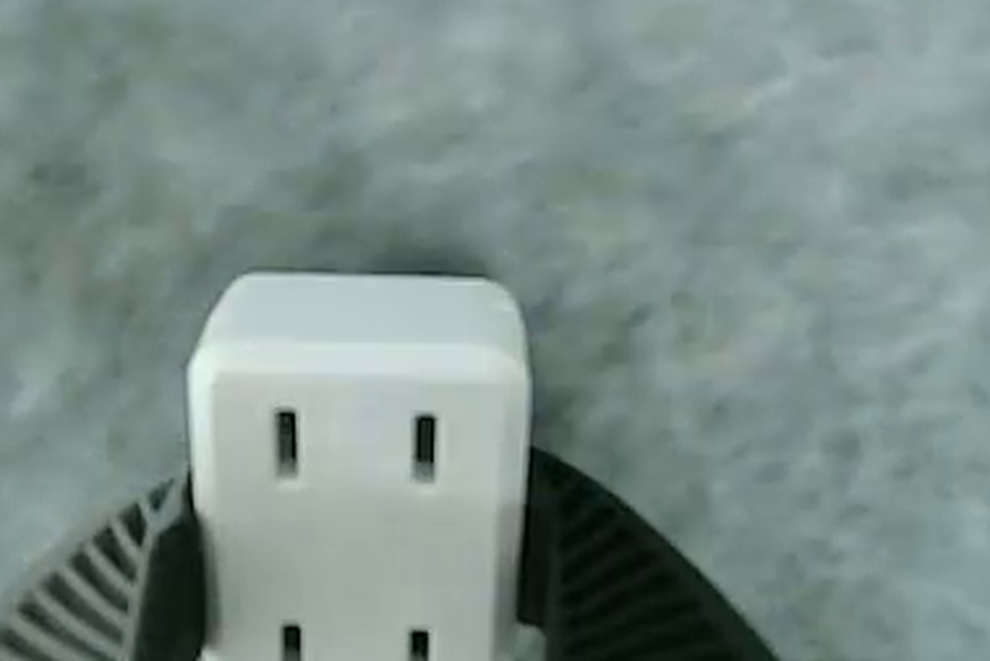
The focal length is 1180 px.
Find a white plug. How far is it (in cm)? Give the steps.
Location: (359, 406)
Opposite edges: (207, 543), (518, 543)
Apparent size = 518 − 207 = 311 px
Actual size ≈ 3.0 cm
Depth = focal length × actual size ÷ apparent size = 1180 × 3.0 ÷ 311 = 11.4 cm
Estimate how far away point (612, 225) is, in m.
0.127
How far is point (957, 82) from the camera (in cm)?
11.7
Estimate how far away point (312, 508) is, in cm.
11.2
